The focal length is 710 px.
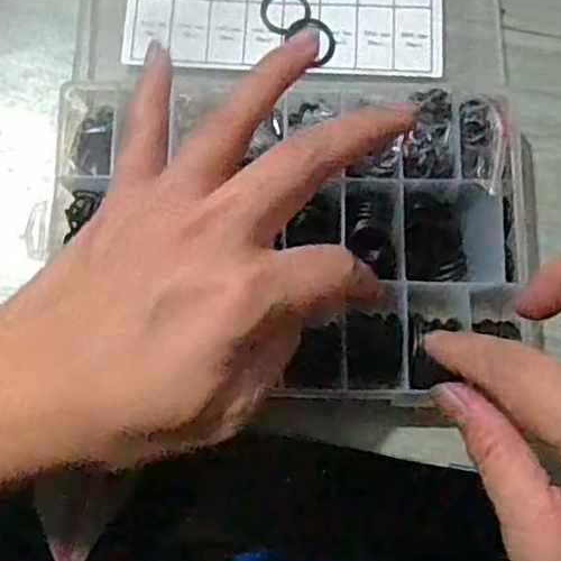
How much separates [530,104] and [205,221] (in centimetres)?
19.5

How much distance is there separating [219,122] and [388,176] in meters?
0.092

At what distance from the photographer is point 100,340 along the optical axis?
20.5 cm

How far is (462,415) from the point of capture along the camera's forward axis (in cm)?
24.2

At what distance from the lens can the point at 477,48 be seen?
13.15 inches

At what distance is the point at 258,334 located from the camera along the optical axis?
0.212m

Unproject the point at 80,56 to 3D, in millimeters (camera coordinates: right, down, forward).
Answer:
(-94, -105, 327)

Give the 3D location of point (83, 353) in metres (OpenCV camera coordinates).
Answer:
(-0.057, 0.021, 0.204)

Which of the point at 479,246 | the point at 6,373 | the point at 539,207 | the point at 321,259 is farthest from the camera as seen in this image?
the point at 539,207

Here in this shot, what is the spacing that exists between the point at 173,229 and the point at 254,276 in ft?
0.095

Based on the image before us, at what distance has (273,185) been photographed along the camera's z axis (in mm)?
216

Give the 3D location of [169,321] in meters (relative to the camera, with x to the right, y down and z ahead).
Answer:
(-0.032, 0.012, 0.203)

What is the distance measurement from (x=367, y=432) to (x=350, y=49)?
6.85 inches

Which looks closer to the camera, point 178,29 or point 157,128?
point 157,128

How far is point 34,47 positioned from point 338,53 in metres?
0.144

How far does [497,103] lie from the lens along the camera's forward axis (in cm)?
30.0

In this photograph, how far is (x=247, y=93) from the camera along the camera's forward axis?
0.228 metres

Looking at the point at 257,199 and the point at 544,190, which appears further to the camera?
the point at 544,190

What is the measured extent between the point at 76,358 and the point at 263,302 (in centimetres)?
5.6

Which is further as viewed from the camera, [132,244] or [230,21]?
[230,21]

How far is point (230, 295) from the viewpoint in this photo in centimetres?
20.3

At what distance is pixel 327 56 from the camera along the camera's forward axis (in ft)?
1.075

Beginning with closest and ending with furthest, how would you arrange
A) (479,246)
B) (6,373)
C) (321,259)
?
(6,373) → (321,259) → (479,246)
